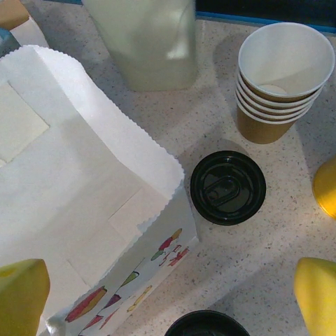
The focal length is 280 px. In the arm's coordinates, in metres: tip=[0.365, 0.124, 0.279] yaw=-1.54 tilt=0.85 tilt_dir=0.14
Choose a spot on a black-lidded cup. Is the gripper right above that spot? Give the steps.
Black-lidded cup: pixel (207, 324)
Where the gripper would land: (197, 278)
Offset right in the image ≈ 0.011 m
Offset up in the image ≈ -0.038 m
Image right, in the arm's axes = (cos(yaw), sin(yaw)) = (cos(-1.54), sin(-1.54)) = (0.031, -1.000)
Image up, in the arm's axes = (-sin(yaw), cos(yaw)) = (1.000, 0.031)
Move = offset right × image right + offset up × image up = 0.011 × (0.031, -1.000) + (-0.038) × (1.000, 0.031) = (-0.038, -0.012) m
Target = tip + move = (0.365, 0.124) + (-0.038, -0.012) = (0.327, 0.112) m
Distance to move = √((-0.038)² + (-0.012)²) = 0.040 m
Lined up (within 0.02 m)? 0.040 ≥ 0.02, so no
